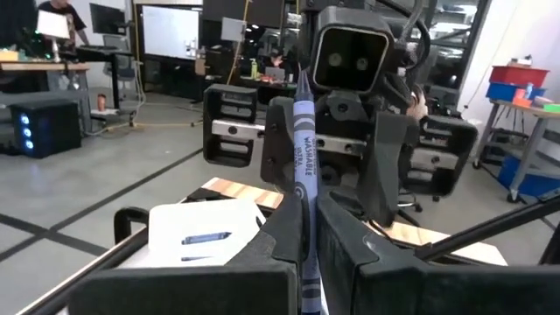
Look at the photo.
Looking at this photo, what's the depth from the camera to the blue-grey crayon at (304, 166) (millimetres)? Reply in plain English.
The depth of the blue-grey crayon at (304, 166) is 106 mm.

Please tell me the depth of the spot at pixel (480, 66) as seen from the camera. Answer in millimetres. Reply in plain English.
The distance from the camera to the spot at pixel (480, 66) is 3688 mm.

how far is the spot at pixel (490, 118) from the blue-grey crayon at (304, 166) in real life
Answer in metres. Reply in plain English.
Measured in 3D, the distance from the blue-grey crayon at (304, 166) to the spot at pixel (490, 118) is 4.530 m.

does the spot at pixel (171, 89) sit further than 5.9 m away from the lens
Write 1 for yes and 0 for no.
0

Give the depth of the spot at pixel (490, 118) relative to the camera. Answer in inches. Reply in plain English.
The spot at pixel (490, 118) lies at roughly 145.1 in from the camera.

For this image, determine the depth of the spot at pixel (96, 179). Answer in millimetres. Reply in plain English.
The spot at pixel (96, 179) appears at a camera distance of 2074 mm.

